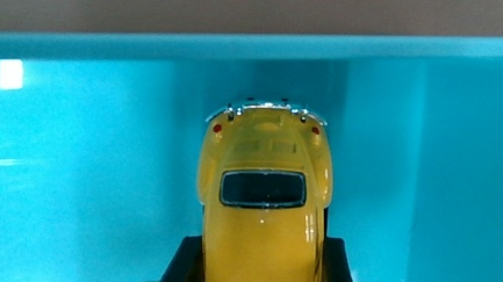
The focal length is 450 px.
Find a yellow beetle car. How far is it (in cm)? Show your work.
Location: (265, 181)
Edge pixels: (203, 233), (324, 233)
Span in pixels = 324 - 203 = 121 px
Physical span ≈ 3.7 cm
Depth = focal length · physical span / span in pixels = 450 · 3.7 / 121 = 13.8 cm
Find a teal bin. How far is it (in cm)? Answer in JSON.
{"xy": [497, 160], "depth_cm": 17.7}
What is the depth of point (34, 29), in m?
0.161
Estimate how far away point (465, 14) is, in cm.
21.0
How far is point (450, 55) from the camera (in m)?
0.154
